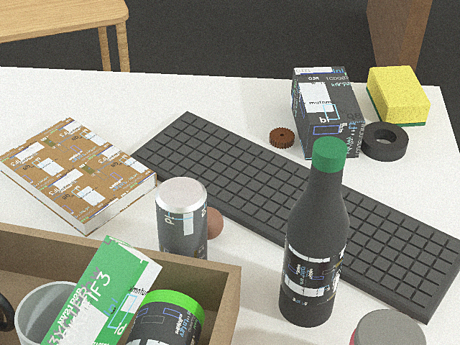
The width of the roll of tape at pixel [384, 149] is 6.1 cm.
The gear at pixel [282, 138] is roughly 3.5 cm across.
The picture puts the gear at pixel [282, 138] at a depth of 94.4 cm.
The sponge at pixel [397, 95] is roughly 8.2 cm across.
